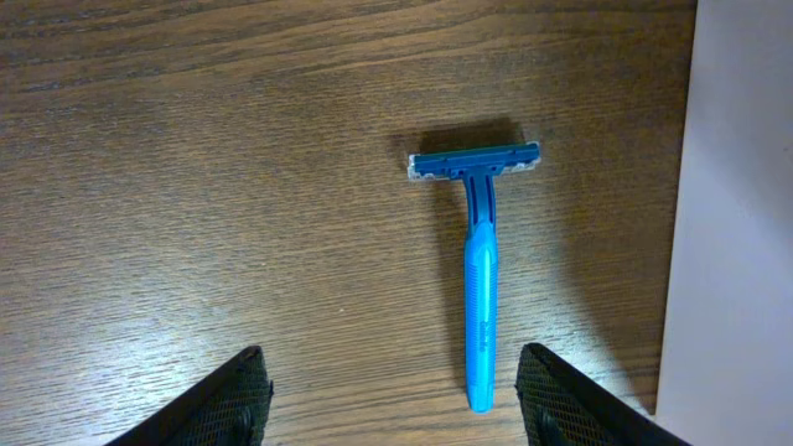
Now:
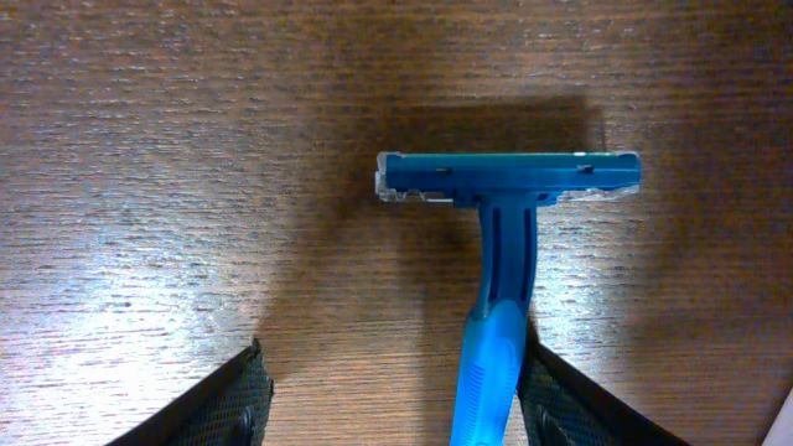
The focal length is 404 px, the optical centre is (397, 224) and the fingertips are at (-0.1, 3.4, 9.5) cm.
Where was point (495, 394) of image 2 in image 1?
[486, 282]
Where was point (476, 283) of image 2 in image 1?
[467, 227]
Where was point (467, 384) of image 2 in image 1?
[470, 281]
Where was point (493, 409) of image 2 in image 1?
[487, 292]
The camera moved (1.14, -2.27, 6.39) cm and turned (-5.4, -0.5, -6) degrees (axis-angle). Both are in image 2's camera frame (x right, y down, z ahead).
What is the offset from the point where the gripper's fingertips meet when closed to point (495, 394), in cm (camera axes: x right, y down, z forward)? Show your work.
Same point in image 1: (486, 282)
Lens distortion: small
Corrected for the turn = (486, 282) rotated by (5.4, 0.5, 6) degrees = (484, 253)
Parallax in y = 253 - 394 = -141 px
Pixels from centre = 253 - 224 = 29 px
Depth = (focal length · move down - pixels from centre · move ahead) / parallax = (404 · (-2.27) - 29 · 6.39) / (-141) = (-917.08 - 185.31) / (-141) = -1102.39 / (-141) = 7.8 cm
Right of the camera = (x - centre x) · depth / focal length = (495 - 397) · 7.8 / 404 = 1.9 cm
Down from the camera = (y - centre y) · depth / focal length = (394 - 224) · 7.8 / 404 = 3.3 cm
From the fingertips = (right, down, depth) - fingertips = (1.9, 3.3, 7.8) - (-0.1, 3.4, 9.5) = (2.0, -0.1, -1.7) cm
Between the fingers? yes
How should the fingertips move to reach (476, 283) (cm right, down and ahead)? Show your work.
Same point in image 1: (467, 227)
Lens distortion: small
Corrected for the turn = (467, 227) rotated by (5.4, 0.5, 6) degrees = (472, 196)
Parallax in y = 196 - 283 = -87 px
Pixels from centre = 196 - 224 = -28 px
Depth = (focal length · move down - pixels from centre · move ahead) / parallax = (404 · (-2.27) - (-28) · 6.39) / (-87) = (-917.08 - (-178.92)) / (-87) = -738.16 / (-87) = 8.5 cm
Right of the camera = (x - centre x) · depth / focal length = (476 - 397) · 8.5 / 404 = 1.7 cm
Down from the camera = (y - centre y) · depth / focal length = (283 - 224) · 8.5 / 404 = 1.2 cm
From the fingertips = (right, down, depth) - fingertips = (1.7, 1.2, 8.5) - (-0.1, 3.4, 9.5) = (1.8, -2.2, -1.0) cm
Between the fingers? no
